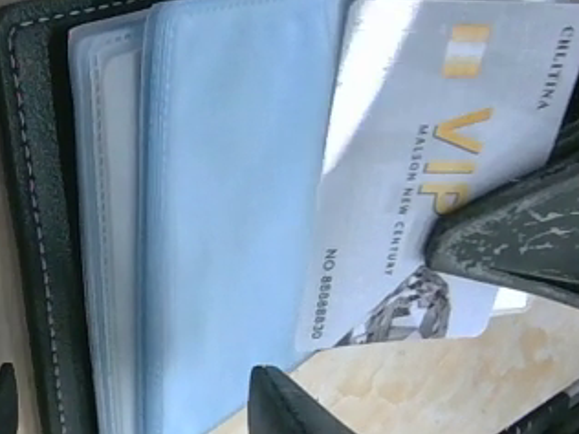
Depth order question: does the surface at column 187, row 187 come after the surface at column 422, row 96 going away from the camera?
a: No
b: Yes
a
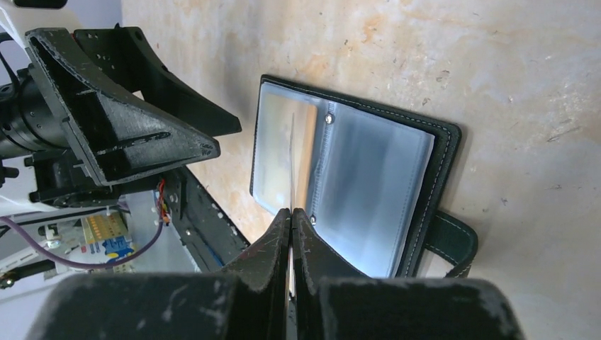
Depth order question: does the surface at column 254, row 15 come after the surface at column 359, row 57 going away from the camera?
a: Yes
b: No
a
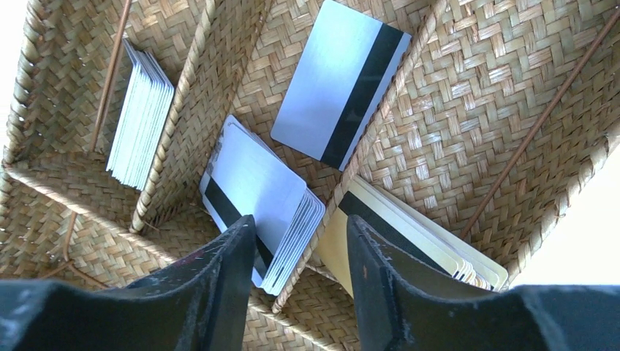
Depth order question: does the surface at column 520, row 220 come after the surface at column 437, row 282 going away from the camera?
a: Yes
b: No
a
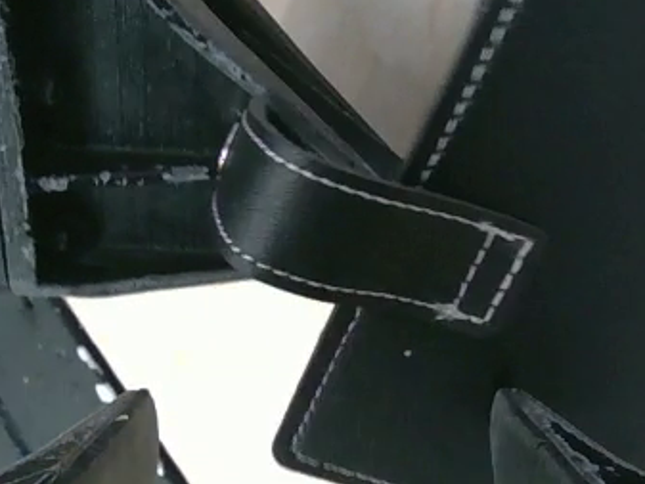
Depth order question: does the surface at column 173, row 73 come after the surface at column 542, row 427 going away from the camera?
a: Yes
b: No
a
